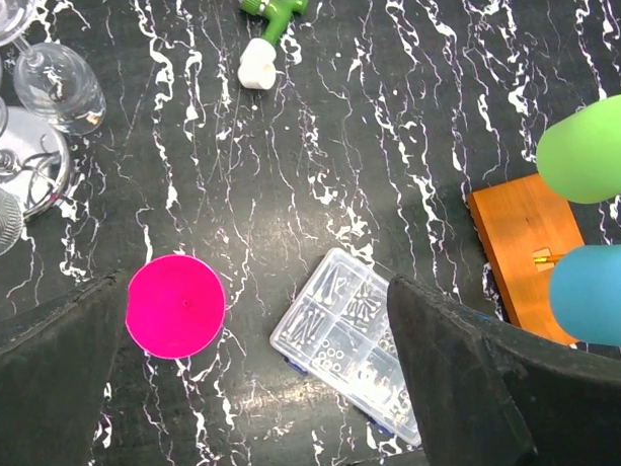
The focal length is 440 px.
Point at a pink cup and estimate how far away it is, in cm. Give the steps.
Position in the image: (176, 294)
Endpoints: (171, 359), (181, 255)
Size in pixels = sqrt((181 - 171)**2 + (359 - 255)**2) = 104 px
Real size ~ 8.4 cm
Distance = focal length * real size / size in pixels = 440 * 8.4 / 104 = 35.5 cm
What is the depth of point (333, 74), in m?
0.576
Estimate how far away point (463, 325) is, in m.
0.097
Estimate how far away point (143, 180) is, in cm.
53.5
